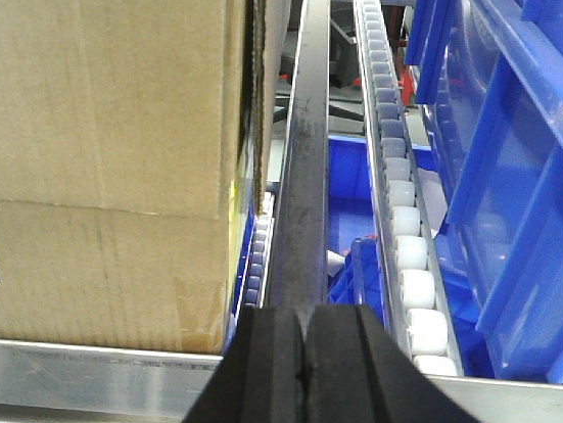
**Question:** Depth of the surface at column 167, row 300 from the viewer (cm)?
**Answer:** 26.2 cm

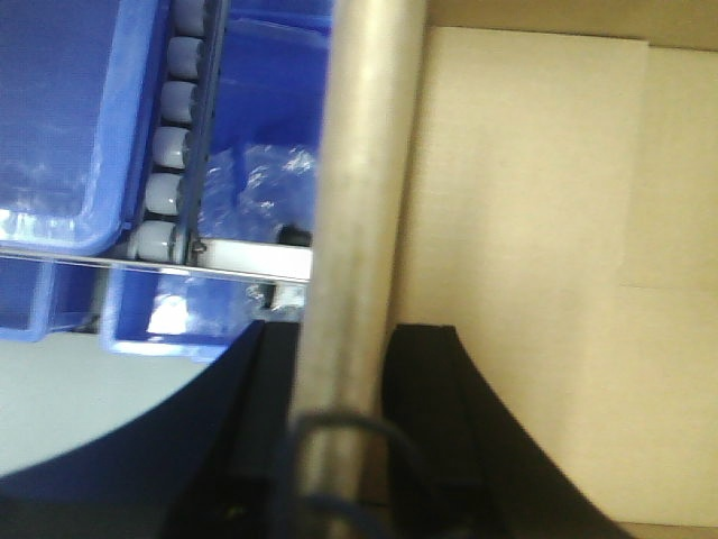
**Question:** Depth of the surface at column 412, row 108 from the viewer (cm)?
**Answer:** 8.6 cm

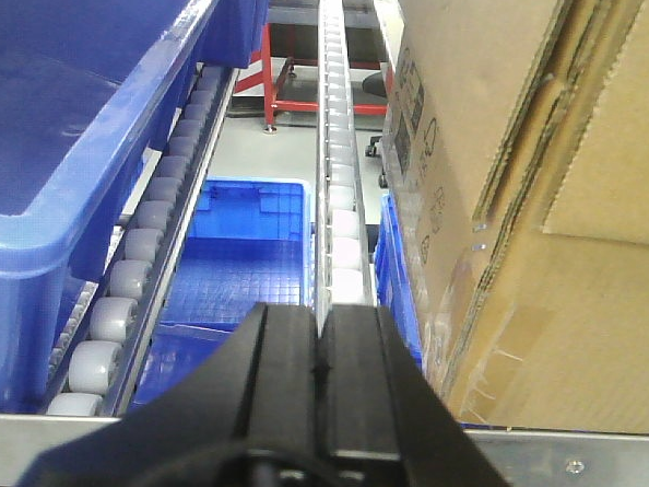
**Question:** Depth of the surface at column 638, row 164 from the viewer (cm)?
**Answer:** 18.0 cm

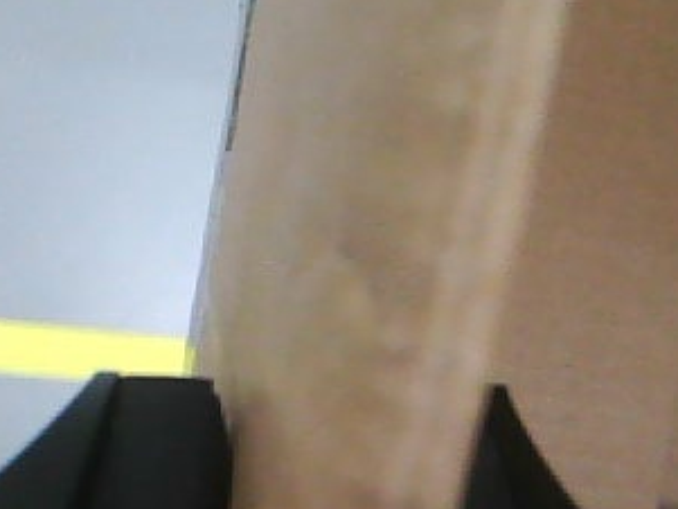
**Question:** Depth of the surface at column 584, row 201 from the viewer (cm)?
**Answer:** 33.8 cm

